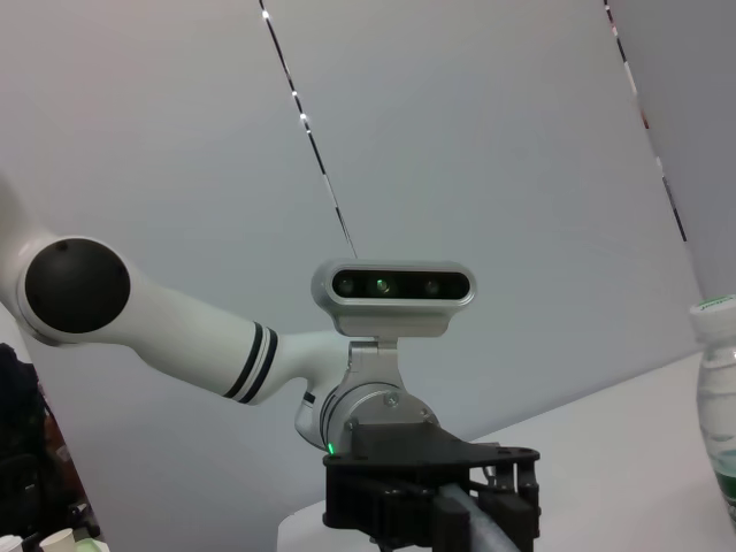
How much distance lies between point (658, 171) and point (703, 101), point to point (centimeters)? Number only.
13.3
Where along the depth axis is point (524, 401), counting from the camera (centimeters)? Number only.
86.8
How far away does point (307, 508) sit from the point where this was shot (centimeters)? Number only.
82.3
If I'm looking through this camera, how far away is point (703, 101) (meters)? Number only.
0.763
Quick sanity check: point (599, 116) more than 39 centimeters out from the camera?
yes
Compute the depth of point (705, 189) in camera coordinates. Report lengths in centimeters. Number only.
81.5
